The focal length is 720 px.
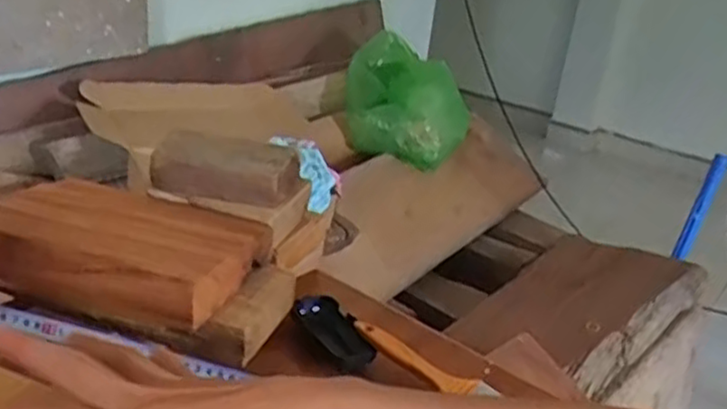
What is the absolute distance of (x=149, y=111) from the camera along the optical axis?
51.54 inches

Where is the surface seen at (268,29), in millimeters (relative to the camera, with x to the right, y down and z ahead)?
(-216, -397, 1632)

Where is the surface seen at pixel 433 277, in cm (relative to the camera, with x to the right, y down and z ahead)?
(14.3, 14.9, 147.0)

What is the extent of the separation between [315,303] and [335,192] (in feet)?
1.464

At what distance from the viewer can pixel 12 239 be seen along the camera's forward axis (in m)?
0.579

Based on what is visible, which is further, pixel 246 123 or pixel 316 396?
pixel 246 123

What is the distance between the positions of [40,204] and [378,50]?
1081mm

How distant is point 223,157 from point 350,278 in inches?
36.06

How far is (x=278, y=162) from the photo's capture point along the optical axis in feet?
2.357

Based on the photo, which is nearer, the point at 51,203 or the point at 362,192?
the point at 51,203

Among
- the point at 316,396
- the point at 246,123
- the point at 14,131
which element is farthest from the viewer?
the point at 246,123

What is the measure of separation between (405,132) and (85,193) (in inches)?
36.04

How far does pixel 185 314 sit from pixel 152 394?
0.239m

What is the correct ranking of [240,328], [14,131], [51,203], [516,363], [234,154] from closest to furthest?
[240,328]
[51,203]
[234,154]
[516,363]
[14,131]

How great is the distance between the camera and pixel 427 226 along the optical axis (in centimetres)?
149.5

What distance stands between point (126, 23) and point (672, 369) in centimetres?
120.9

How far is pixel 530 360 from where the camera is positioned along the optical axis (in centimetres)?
108.8

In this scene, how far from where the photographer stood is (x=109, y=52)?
131.1 cm

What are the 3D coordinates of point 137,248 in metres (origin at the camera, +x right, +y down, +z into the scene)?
(-0.183, 0.036, 0.585)

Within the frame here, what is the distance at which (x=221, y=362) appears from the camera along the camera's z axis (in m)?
0.596

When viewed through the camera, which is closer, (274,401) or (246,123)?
(274,401)

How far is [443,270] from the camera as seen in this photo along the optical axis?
4.937 ft

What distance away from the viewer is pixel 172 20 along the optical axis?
148.8cm
